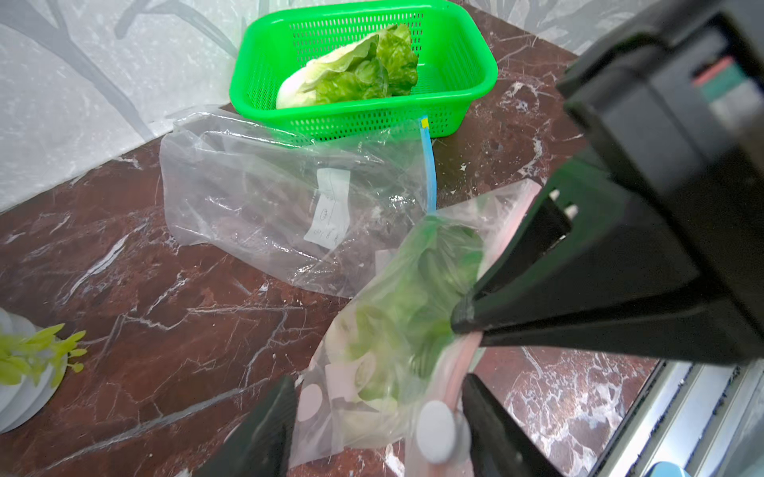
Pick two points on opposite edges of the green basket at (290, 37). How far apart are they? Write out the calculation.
Physical size ~ 37.6 cm
Edges: (234, 73), (496, 66)
Size in the image = sqrt((496 - 234)**2 + (73 - 66)**2) = 262 px
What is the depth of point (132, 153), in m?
0.452
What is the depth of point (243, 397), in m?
0.277
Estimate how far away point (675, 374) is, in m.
0.279
